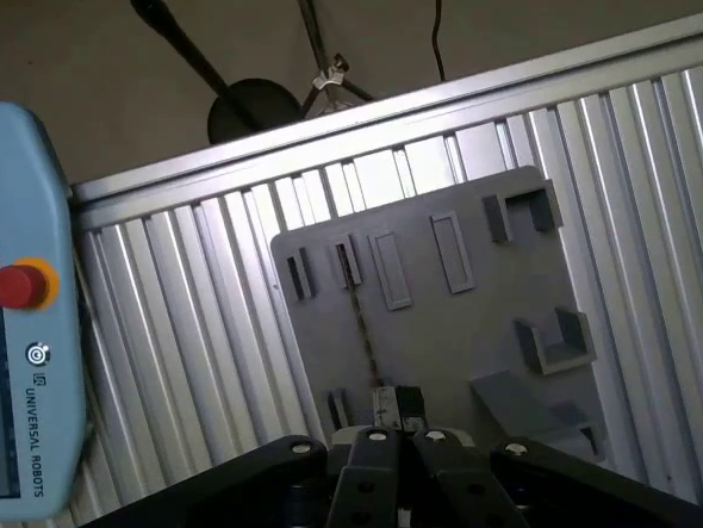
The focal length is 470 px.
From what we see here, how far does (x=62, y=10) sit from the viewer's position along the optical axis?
1.149 m

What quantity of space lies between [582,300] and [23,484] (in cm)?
42.9

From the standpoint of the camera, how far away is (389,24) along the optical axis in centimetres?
113.0

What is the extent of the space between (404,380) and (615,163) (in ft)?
0.754

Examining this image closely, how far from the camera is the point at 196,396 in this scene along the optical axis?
14.45 inches

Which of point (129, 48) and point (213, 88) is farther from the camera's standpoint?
point (129, 48)

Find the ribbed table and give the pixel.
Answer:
(191, 325)

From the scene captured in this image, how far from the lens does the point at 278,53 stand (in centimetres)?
114.8

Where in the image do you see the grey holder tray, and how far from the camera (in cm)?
(453, 325), 35.0 cm

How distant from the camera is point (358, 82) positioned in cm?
113.5

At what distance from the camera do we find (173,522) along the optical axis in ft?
0.281

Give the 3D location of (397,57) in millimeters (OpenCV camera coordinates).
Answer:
(111, -499, 1131)

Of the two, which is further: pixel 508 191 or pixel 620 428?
pixel 620 428

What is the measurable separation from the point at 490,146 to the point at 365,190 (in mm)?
99

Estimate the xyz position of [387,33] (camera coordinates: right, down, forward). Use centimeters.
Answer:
(8.8, -55.7, 113.0)

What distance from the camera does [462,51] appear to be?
1122 mm

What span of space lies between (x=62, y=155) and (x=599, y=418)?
1274 mm

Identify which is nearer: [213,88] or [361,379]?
[361,379]

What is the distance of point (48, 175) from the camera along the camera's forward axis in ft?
1.051
